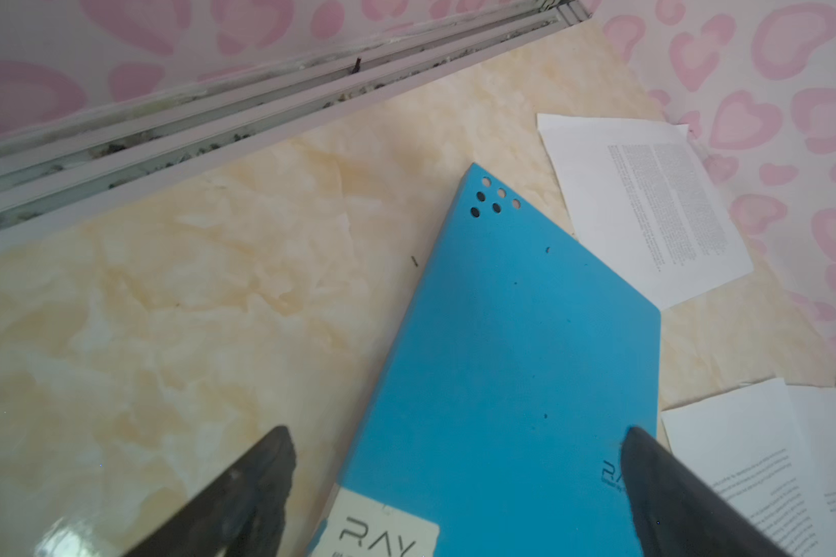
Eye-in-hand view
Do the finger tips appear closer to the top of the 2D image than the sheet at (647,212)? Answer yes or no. No.
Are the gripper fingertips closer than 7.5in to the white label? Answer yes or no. Yes
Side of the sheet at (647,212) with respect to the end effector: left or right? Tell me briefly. Hmm, right.
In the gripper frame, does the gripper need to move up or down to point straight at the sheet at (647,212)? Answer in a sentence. You'd move down.
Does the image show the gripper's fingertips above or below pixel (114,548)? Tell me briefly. The gripper's fingertips appear above pixel (114,548) in the image.
